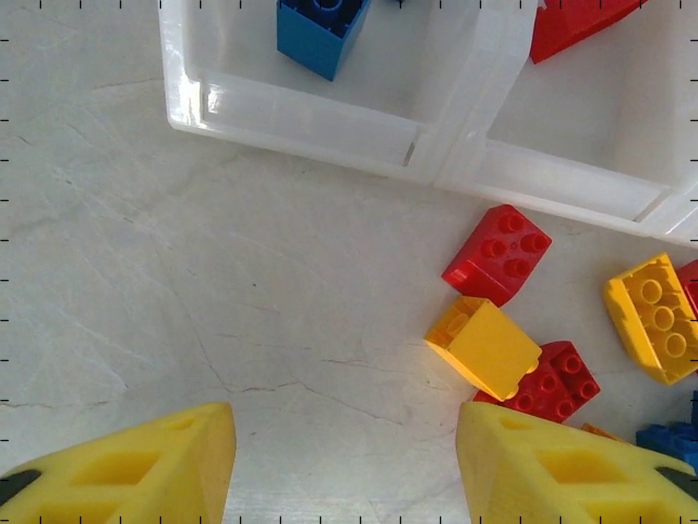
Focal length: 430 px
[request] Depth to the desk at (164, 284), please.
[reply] around 20.8 centimeters
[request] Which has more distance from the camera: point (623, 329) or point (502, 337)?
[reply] point (623, 329)
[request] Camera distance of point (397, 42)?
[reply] around 22.5 centimeters
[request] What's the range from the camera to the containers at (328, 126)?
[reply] around 18.1 centimeters
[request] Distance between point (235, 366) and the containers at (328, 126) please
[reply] around 12.3 centimeters
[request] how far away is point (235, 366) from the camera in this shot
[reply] around 21.3 centimeters
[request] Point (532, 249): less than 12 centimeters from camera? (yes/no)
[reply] no
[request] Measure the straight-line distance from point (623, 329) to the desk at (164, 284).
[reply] around 24.4 centimeters
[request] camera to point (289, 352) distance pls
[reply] around 21.7 centimeters
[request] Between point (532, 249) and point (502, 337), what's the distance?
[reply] around 4.9 centimeters
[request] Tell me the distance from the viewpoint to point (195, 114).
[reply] around 17.8 centimeters
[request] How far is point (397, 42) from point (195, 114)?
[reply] around 11.6 centimeters
